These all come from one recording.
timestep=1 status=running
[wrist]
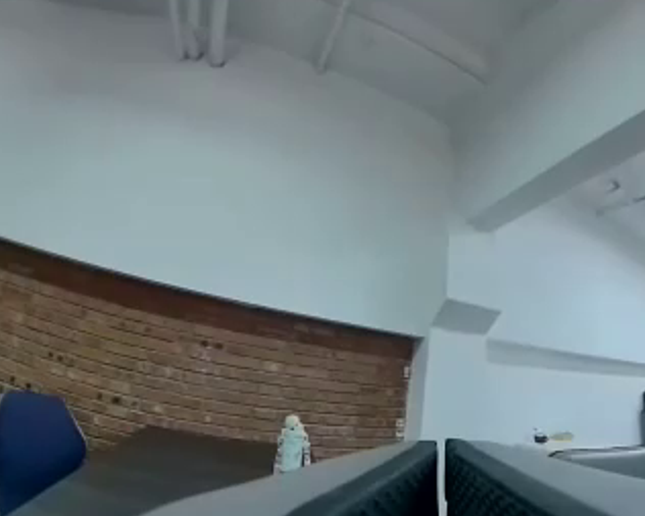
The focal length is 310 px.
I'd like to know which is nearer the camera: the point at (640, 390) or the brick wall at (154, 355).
The brick wall at (154, 355)
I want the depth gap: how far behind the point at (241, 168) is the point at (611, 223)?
0.82m
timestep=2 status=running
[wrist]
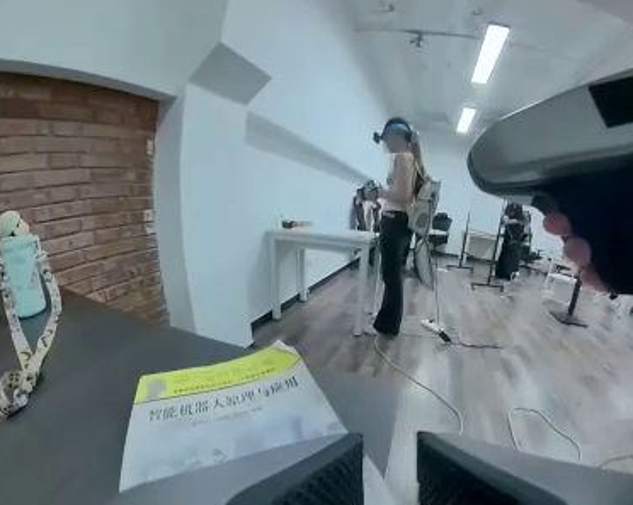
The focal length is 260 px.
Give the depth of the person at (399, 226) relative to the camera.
1.90m
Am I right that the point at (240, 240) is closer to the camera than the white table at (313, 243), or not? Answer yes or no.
Yes
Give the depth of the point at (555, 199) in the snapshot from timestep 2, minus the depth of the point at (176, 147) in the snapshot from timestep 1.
-1.73m
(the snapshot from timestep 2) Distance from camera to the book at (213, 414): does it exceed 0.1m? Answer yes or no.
Yes
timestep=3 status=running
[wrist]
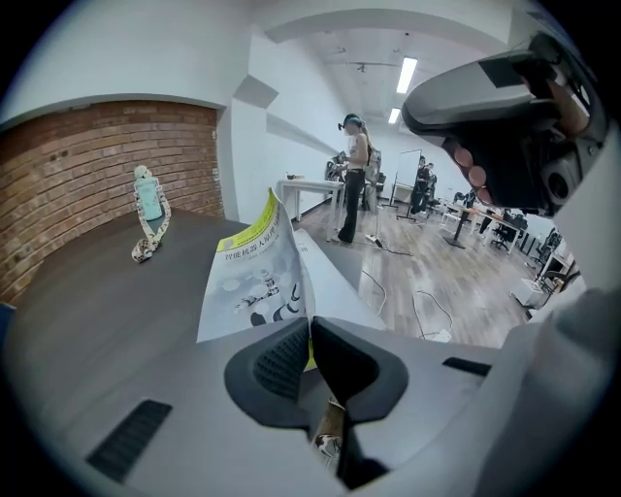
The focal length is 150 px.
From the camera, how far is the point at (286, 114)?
1.55m
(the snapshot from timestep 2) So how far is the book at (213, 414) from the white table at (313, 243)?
1.91m
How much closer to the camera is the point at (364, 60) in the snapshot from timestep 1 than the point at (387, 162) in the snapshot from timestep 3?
2.92m
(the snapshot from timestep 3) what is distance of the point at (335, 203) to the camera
1.92m
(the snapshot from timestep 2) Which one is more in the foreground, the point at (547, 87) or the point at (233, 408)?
The point at (233, 408)
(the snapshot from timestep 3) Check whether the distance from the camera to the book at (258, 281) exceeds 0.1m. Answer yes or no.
Yes
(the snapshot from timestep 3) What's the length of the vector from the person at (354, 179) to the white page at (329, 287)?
1.89m
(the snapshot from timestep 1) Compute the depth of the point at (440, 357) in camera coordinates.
1.69m
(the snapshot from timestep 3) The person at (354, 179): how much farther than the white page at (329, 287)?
1.57m
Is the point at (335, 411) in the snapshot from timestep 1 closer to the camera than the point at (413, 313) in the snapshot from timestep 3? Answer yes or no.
No
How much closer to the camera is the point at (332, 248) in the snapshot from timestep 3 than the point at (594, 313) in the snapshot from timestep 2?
2.08m
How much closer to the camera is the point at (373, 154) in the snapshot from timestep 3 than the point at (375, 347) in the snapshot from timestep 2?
0.33m
